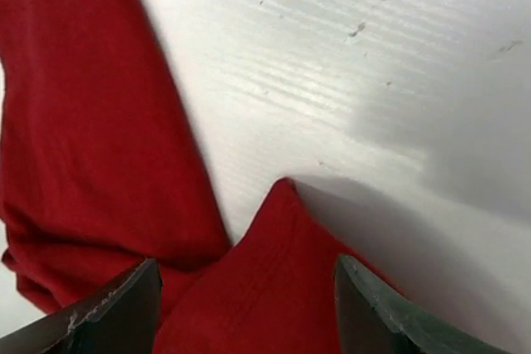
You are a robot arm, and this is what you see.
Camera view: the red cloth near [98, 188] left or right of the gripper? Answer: Left, I think.
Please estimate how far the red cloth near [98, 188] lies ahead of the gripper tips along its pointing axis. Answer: About 8.2 cm.
